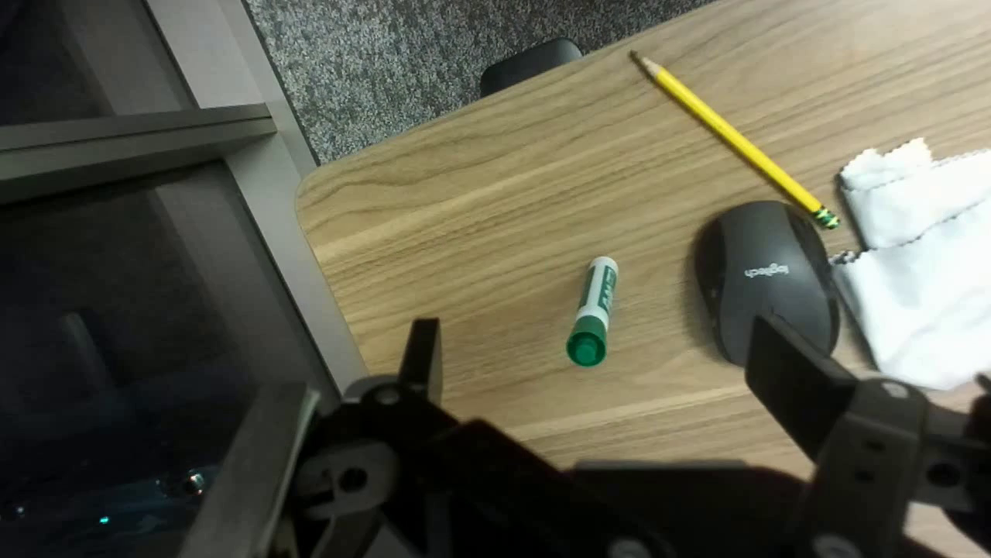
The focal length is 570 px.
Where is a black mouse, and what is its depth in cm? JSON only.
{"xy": [766, 279], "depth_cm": 29.9}
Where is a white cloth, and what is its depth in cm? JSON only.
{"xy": [922, 286], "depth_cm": 30.8}
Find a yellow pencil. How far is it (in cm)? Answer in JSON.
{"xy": [735, 139], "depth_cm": 30.8}
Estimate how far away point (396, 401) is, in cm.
11.5
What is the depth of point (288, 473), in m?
0.093
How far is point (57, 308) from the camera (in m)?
0.834
